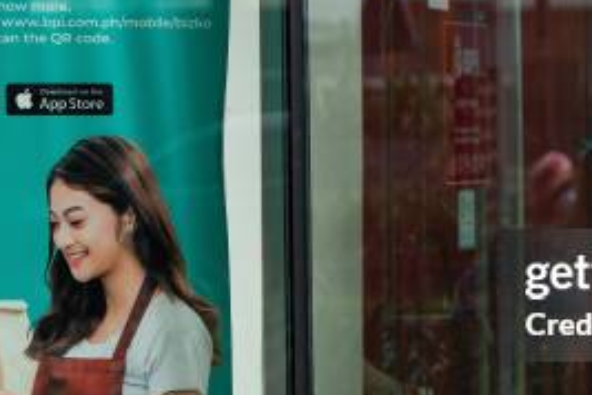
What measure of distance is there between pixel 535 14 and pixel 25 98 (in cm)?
227

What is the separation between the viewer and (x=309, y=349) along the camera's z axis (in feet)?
25.9

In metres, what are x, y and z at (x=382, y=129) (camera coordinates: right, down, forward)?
(0.35, -0.27, 8.24)

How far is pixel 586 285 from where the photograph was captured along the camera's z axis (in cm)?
803

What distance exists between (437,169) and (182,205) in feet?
4.01

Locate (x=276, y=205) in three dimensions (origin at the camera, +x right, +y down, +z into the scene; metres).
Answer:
(-0.08, 0.03, 7.85)

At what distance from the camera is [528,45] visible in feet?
28.3

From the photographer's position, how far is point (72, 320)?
777 centimetres

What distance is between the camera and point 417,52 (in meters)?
8.41

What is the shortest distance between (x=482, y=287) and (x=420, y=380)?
46 cm

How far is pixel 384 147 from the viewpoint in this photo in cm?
824

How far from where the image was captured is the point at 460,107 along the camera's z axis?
858 cm

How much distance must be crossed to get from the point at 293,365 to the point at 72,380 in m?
0.84

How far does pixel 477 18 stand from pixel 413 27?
0.37 metres

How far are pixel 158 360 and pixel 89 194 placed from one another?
0.68m

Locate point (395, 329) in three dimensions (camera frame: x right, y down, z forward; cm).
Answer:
(41, 54, 839)

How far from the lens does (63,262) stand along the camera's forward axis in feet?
25.4

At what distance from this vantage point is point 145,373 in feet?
25.6
